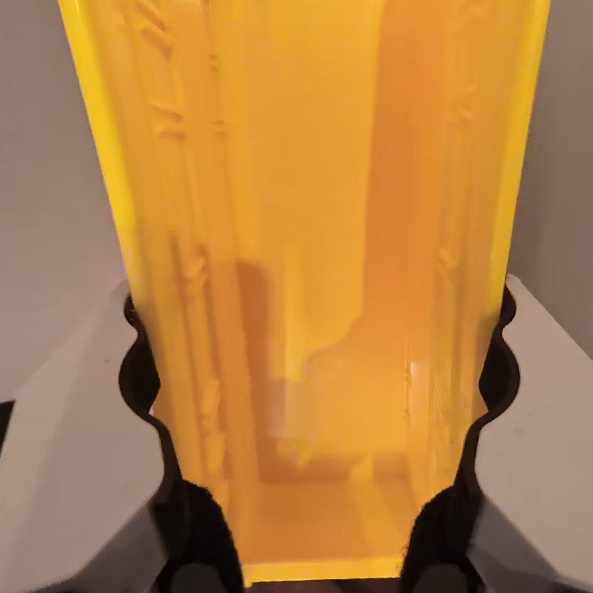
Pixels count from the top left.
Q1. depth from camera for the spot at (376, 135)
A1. 0.212 m

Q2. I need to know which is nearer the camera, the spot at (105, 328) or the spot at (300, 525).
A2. the spot at (105, 328)

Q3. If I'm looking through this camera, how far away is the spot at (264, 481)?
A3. 0.260 m

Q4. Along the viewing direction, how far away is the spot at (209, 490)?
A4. 0.180 m

